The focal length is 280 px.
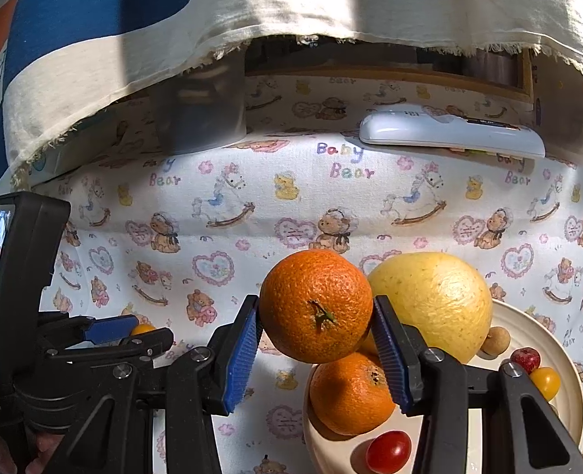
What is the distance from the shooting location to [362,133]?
0.16m

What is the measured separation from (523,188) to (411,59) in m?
0.34

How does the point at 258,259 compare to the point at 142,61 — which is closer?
the point at 142,61

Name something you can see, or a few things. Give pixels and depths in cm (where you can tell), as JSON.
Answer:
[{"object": "dimpled orange", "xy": [315, 305], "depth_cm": 10.0}, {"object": "plate", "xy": [564, 375]}]

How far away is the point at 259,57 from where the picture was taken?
0.906 ft

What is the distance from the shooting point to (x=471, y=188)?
16.1 centimetres

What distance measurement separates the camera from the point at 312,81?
25.9 cm

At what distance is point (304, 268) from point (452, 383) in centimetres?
7.0

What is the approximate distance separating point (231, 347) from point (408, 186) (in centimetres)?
14.4

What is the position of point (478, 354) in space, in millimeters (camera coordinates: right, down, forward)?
(141, 93, 162)

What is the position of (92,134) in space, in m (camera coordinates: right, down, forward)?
(-0.225, -0.110, 0.233)

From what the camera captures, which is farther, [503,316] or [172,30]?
[503,316]

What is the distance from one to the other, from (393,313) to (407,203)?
9.8 centimetres

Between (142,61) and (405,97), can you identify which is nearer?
(142,61)

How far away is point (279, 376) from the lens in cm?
18.2

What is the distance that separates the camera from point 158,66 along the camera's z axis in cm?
13.0

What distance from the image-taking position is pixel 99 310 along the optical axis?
0.789 ft

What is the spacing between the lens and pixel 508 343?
148mm
